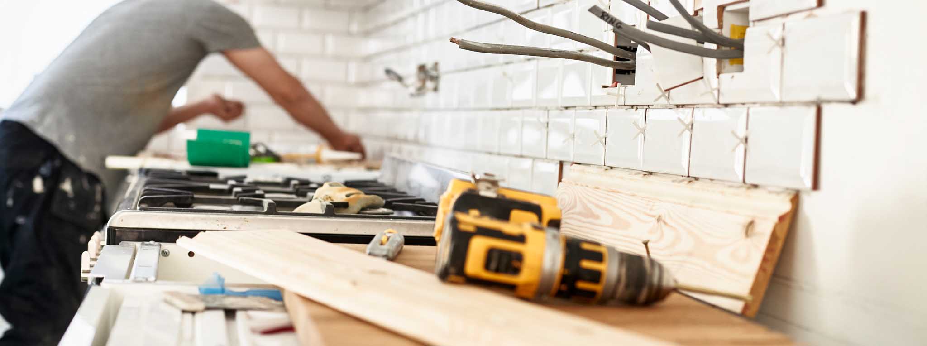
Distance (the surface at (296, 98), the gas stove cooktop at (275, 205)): 110.5 centimetres
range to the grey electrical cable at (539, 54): 108.3 centimetres
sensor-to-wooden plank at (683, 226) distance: 105.9 centimetres
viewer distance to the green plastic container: 208.0 centimetres
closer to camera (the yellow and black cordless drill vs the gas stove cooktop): the yellow and black cordless drill
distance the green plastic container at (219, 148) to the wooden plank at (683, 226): 122.2 centimetres
